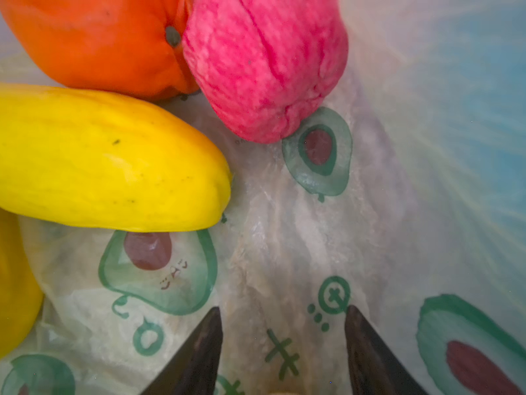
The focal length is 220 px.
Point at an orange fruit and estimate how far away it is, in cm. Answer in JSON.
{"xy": [101, 44], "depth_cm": 8.6}
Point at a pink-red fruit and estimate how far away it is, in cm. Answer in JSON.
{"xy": [265, 68], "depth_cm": 7.5}
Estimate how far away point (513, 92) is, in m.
0.13
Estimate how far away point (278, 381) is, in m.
0.11
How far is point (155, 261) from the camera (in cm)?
11.8
